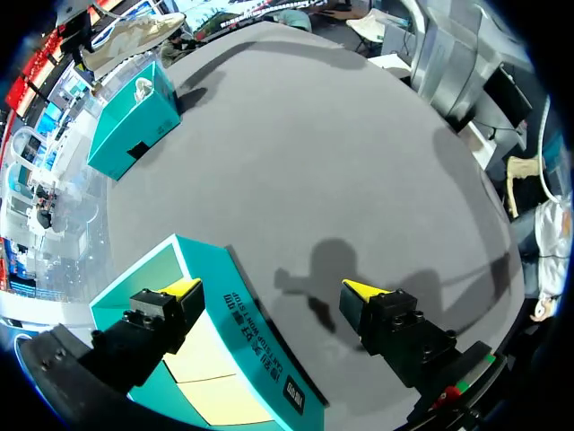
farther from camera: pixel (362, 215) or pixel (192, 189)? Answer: Pixel (192, 189)
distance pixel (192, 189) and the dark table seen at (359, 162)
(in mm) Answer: Approx. 340 mm
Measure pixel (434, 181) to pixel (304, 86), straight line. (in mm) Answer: Approx. 379 mm
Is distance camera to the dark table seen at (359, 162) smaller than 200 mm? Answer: Nope
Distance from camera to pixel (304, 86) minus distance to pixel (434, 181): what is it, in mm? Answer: Approx. 116 mm
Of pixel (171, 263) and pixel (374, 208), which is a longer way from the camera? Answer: Pixel (374, 208)
